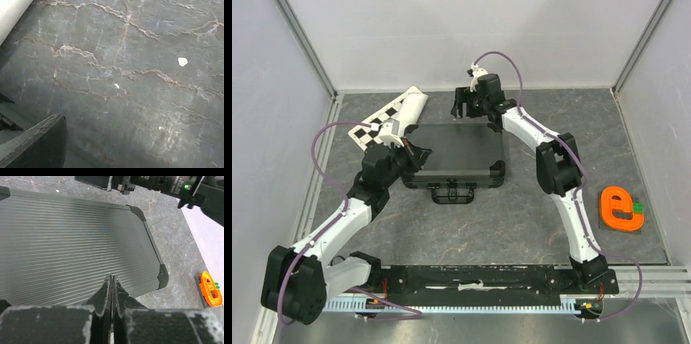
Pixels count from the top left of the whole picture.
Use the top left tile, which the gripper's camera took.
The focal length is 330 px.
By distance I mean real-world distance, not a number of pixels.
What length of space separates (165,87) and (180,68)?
1.7 cm

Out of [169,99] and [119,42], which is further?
[119,42]

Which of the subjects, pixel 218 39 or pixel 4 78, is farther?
pixel 4 78

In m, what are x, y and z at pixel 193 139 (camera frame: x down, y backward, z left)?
(0.038, -0.223, -0.057)

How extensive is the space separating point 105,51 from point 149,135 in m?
0.074

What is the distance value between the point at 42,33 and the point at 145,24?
9.7 centimetres

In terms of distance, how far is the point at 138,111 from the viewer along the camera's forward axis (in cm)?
24.5

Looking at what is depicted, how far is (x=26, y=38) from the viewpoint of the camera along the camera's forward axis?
0.993ft

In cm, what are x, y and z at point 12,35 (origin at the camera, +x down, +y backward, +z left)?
(-4.4, -31.1, 8.9)

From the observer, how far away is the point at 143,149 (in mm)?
240

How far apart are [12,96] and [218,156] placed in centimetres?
18.6

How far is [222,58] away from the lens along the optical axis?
219 mm

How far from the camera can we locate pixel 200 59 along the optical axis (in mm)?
226

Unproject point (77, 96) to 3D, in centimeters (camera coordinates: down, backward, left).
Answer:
(1.0, -27.1, 2.6)

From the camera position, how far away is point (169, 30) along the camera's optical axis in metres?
0.239

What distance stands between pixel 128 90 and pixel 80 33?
6.5 centimetres

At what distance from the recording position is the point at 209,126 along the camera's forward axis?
21.9 cm

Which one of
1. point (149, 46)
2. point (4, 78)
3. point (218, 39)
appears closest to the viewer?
point (218, 39)

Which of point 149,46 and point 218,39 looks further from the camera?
point 149,46

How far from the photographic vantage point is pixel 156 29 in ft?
0.800

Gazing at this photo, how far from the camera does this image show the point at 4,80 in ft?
1.016

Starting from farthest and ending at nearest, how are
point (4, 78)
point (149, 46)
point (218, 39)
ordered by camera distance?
point (4, 78) > point (149, 46) > point (218, 39)

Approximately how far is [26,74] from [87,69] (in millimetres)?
61
